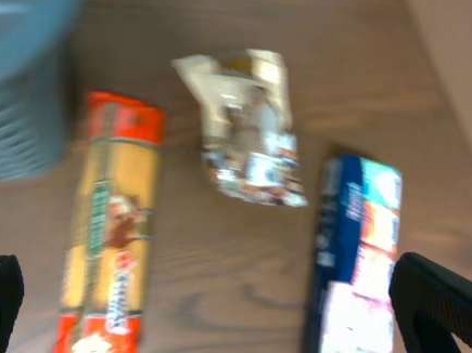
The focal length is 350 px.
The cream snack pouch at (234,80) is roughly 126 mm across.
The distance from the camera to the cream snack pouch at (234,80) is 438 mm.
